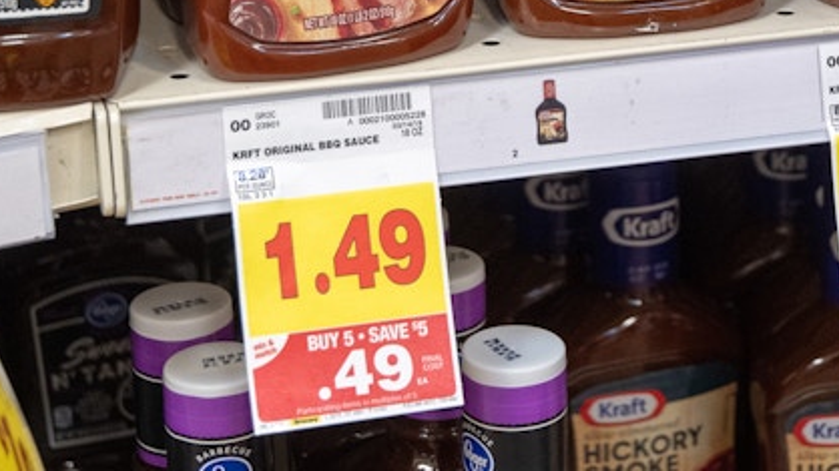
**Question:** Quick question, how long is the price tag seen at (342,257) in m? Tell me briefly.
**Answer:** It measures roughly 0.104 meters.

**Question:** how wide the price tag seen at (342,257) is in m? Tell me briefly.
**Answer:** 0.065 meters or so.

